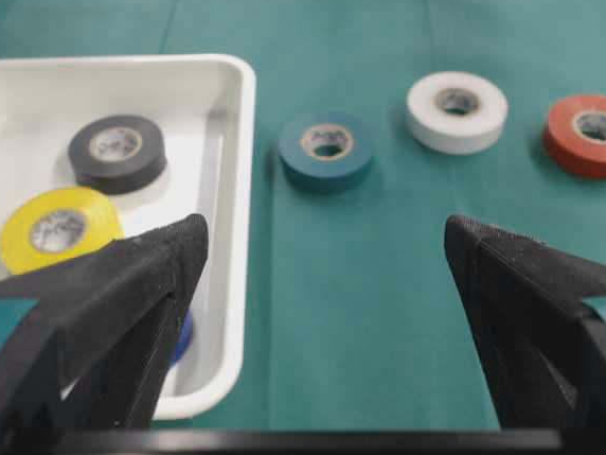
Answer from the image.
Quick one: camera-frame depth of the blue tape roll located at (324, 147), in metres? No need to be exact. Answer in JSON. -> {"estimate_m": 0.51}
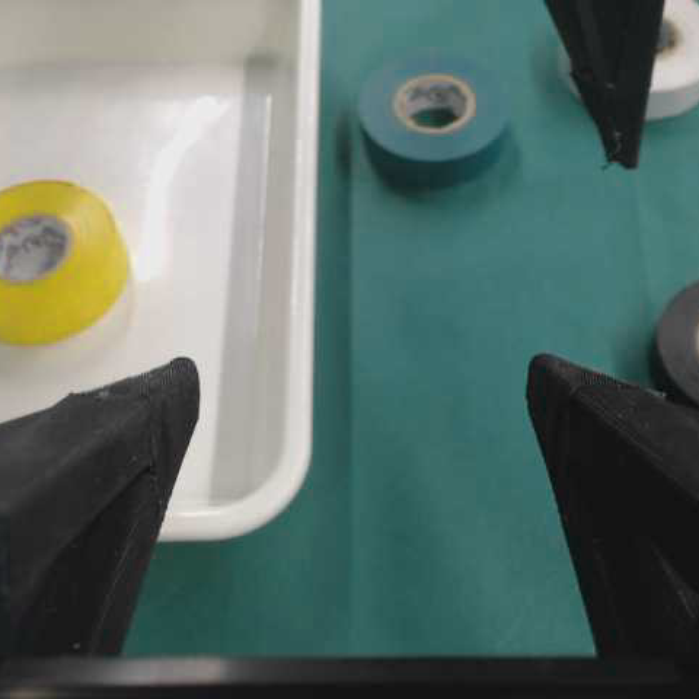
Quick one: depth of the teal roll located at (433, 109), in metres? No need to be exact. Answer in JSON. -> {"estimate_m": 0.45}
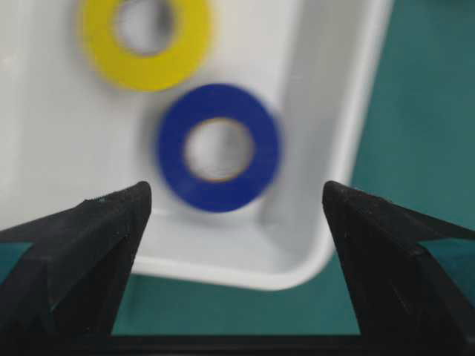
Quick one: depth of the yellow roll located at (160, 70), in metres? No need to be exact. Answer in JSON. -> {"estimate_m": 0.26}
